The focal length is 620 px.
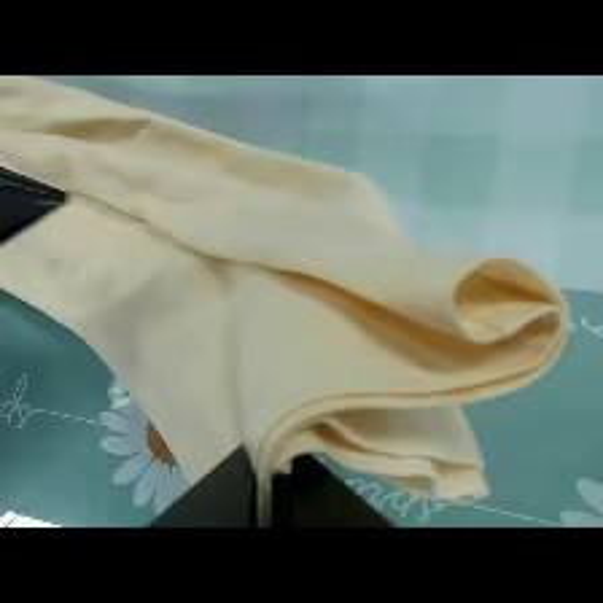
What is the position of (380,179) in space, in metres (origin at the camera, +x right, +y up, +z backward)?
(0.073, 0.096, -0.379)

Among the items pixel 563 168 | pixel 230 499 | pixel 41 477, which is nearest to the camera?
pixel 230 499

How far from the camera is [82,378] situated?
18.67 inches

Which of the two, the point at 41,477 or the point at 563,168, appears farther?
the point at 41,477

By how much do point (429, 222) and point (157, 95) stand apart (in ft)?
0.671

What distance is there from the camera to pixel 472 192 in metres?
0.360

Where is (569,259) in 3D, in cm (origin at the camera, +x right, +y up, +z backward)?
(17.2, 4.2, -34.6)

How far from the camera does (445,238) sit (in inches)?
14.55

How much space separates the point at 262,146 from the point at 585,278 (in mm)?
210

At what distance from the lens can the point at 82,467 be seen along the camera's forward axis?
482mm

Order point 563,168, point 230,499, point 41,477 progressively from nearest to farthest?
point 230,499, point 563,168, point 41,477

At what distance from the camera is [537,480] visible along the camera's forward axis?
1.189 feet

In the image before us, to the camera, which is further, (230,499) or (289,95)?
(289,95)

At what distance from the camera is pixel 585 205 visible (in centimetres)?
34.0

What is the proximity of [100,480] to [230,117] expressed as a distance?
28.5 centimetres

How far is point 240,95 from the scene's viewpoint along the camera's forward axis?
15.85 inches

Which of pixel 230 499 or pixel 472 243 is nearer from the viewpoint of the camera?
pixel 230 499

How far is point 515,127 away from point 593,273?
0.092 metres

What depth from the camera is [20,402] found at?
1.621 ft

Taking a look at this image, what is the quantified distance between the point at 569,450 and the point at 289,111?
0.870ft

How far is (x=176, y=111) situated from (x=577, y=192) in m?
0.256

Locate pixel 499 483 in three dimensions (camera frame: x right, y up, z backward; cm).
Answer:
(14.2, -8.9, -37.1)

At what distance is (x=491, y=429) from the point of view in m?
0.370
